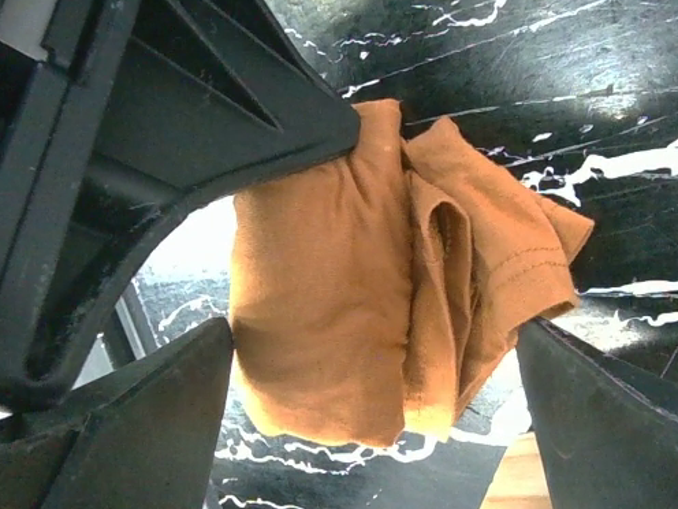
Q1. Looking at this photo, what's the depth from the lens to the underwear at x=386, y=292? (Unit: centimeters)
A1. 14.6 cm.

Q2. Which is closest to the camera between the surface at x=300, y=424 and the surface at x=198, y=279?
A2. The surface at x=300, y=424.

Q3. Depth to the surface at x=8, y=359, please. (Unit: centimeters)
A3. 7.2 cm.

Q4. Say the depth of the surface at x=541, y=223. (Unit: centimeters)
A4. 13.2 cm.

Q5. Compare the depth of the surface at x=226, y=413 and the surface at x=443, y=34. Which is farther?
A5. The surface at x=226, y=413.

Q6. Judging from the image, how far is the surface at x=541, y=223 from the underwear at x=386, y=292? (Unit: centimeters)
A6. 4.5 cm.

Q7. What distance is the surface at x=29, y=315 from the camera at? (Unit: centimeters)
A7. 7.4 cm.

